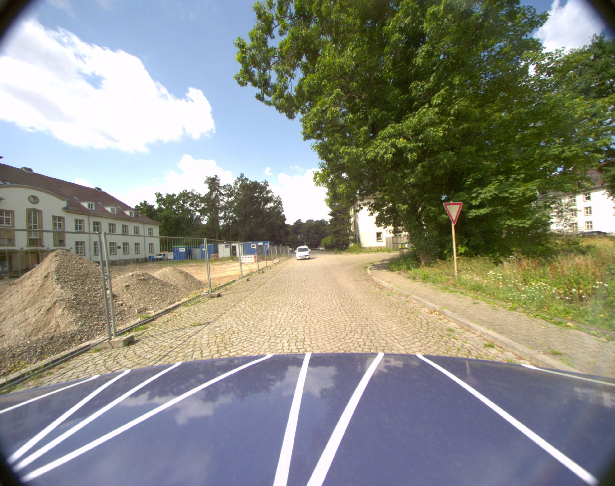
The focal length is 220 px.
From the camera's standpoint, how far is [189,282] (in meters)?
11.3

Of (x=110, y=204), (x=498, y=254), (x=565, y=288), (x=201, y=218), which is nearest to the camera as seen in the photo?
(x=565, y=288)

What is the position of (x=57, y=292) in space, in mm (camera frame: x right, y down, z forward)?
(-6656, 1262, 5730)

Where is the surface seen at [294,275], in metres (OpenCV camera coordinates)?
(-0.85, 1.81, 12.97)

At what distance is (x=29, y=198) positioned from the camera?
29.9 meters

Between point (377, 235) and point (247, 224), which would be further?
point (247, 224)

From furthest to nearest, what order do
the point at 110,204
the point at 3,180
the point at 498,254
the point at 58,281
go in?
the point at 110,204 > the point at 3,180 > the point at 498,254 > the point at 58,281

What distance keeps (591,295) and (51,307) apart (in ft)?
37.5

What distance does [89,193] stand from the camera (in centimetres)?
4396

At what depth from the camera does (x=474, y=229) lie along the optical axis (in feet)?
33.2

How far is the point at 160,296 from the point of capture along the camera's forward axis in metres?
7.37

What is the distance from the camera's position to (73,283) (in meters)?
6.47

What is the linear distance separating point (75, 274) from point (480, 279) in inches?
498

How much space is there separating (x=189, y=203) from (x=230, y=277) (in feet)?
226

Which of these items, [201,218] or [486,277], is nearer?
[486,277]

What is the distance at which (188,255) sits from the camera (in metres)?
41.4

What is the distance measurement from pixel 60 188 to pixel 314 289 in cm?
5518

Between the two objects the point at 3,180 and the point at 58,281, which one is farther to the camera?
the point at 3,180

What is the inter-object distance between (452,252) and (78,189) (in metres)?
62.5

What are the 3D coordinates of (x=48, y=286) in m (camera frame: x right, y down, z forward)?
(-7.21, 1.14, 5.98)

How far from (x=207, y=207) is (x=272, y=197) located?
80.3 ft

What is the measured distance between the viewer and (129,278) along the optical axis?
24.4 feet

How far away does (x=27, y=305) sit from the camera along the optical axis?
603 centimetres
